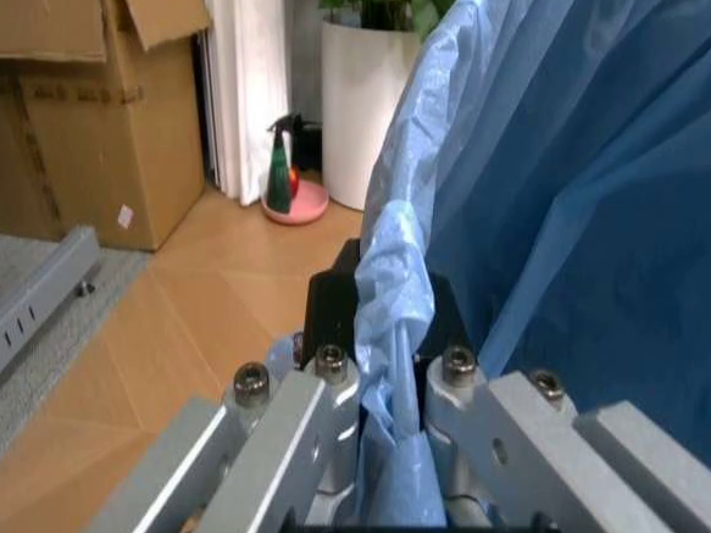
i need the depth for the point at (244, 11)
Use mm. 1076 millimetres
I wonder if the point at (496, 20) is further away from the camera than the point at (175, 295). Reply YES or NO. NO
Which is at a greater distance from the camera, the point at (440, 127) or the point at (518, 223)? the point at (518, 223)
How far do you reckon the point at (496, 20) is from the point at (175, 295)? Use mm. 929 millimetres
